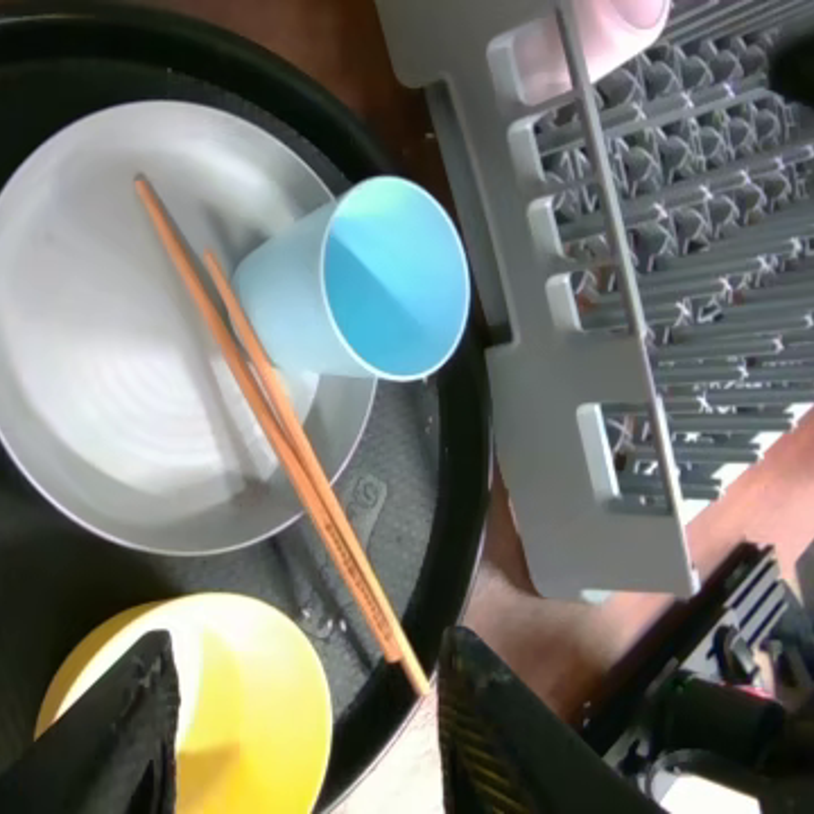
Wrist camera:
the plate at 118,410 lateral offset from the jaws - 80 millimetres to the left.
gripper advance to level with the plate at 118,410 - 199 millimetres.
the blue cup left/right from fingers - 17 millimetres to the right.
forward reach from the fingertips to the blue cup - 226 millimetres.
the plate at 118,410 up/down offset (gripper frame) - 61 millimetres down.
